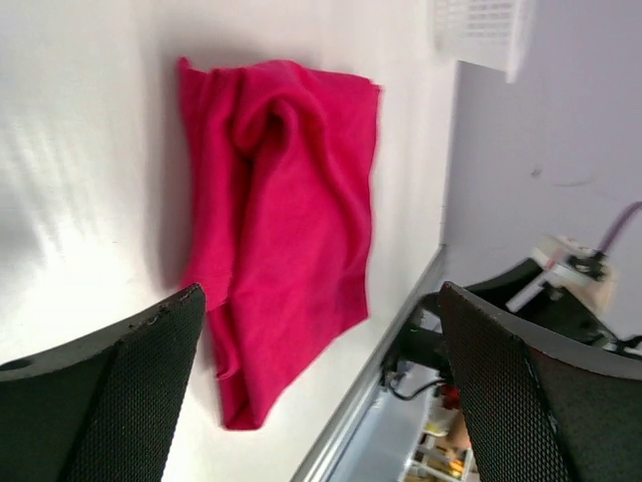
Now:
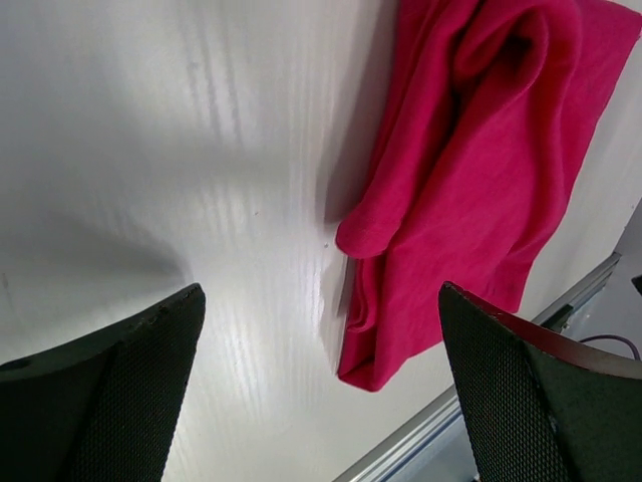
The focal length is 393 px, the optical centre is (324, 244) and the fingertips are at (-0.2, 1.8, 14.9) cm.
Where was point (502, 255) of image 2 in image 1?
[337, 273]
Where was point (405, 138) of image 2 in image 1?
[211, 203]
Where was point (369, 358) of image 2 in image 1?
[247, 399]
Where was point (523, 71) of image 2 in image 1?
[285, 139]
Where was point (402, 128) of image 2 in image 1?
[206, 196]
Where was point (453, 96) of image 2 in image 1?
[244, 163]
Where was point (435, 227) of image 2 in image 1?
[263, 268]
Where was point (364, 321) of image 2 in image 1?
[228, 366]
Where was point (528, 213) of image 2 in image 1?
[345, 234]
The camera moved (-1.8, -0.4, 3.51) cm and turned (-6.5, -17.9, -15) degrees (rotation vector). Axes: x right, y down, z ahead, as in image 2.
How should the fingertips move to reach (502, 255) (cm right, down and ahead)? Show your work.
In image 1: (337, 273)
Lens distortion: small
With the camera's turn undone = (337, 273) rotated by (6.5, 17.9, 15) degrees = (461, 248)
Disparity in x = 461 − 502 = -41 px
Pixels from centre = 461 − 324 = 137 px
Depth = (focal length × move right − pixels from centre × move ahead) / disparity = (393 × (-1.8) − 137 × 3.51) / (-41) = (-707.4 − 480.87) / (-41) = -1188.27 / (-41) = 29.0 cm
Right of the camera = (x − centre x) × depth / focal length = (502 − 324) × 29.0 / 393 = 13.1 cm
Down from the camera = (y − centre y) × depth / focal length = (255 − 244) × 29.0 / 393 = 0.8 cm
Offset = (right, down, depth) − fingertips = (13.1, 0.8, 29.0) − (-0.2, 1.8, 14.9) = (13.3, -1.0, 14.1) cm
Between the fingers? no
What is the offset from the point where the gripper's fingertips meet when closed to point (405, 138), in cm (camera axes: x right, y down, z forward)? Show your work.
In image 1: (211, 203)
Lens distortion: small
With the camera's turn undone = (211, 203) rotated by (6.5, 17.9, 15) degrees = (354, 148)
Disparity in x = 354 − 405 = -51 px
Pixels from centre = 354 − 324 = 30 px
Depth = (focal length × move right − pixels from centre × move ahead) / disparity = (393 × (-1.8) − 30 × 3.51) / (-51) = (-707.4 − 105.3) / (-51) = -812.7 / (-51) = 15.9 cm
Right of the camera = (x − centre x) × depth / focal length = (405 − 324) × 15.9 / 393 = 3.3 cm
Down from the camera = (y − centre y) × depth / focal length = (138 − 244) × 15.9 / 393 = -4.3 cm
Offset = (right, down, depth) − fingertips = (3.3, -4.3, 15.9) − (-0.2, 1.8, 14.9) = (3.5, -6.1, 1.0) cm
Between the fingers? no
